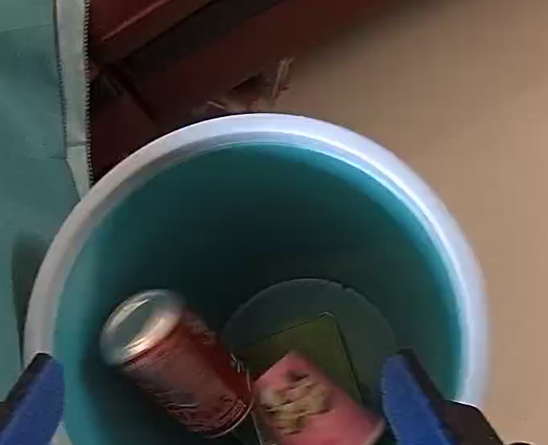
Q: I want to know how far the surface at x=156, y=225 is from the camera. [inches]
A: ~11.8 in.
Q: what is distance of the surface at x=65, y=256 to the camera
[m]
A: ~0.255 m.
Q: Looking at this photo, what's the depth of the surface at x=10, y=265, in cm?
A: ~26.3 cm.
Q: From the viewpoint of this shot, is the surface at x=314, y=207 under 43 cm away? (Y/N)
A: Y.
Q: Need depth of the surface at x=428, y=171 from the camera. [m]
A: ~0.667 m.
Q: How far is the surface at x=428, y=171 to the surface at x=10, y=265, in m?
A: ~0.556 m.
